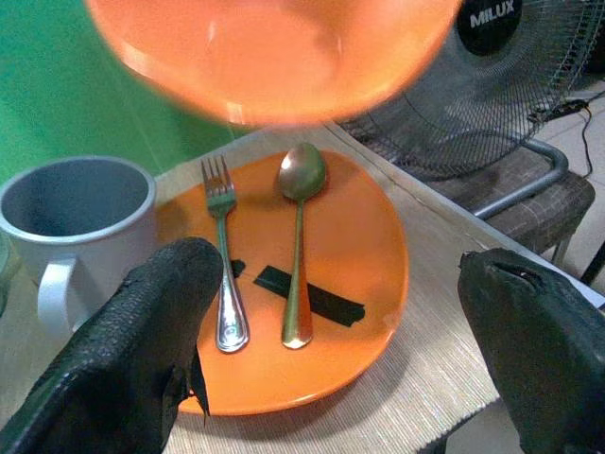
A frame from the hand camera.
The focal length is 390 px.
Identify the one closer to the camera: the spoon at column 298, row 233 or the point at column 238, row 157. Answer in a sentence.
When the spoon at column 298, row 233 and the point at column 238, row 157 are compared by distance to the camera, the closer is the spoon at column 298, row 233.

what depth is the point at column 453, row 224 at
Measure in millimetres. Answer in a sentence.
The camera sees the point at column 453, row 224 at a depth of 278 millimetres.

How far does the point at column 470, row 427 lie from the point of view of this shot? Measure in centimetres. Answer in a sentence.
Relative to the camera, the point at column 470, row 427 sits at a depth of 19.2 centimetres.

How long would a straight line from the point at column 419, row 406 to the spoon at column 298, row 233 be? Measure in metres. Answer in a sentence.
From the point at column 419, row 406 to the spoon at column 298, row 233 it is 0.140 metres.

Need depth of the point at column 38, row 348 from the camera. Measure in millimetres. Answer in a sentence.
From where the picture was taken, the point at column 38, row 348 is about 263 millimetres away.

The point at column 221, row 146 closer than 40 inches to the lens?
Yep.

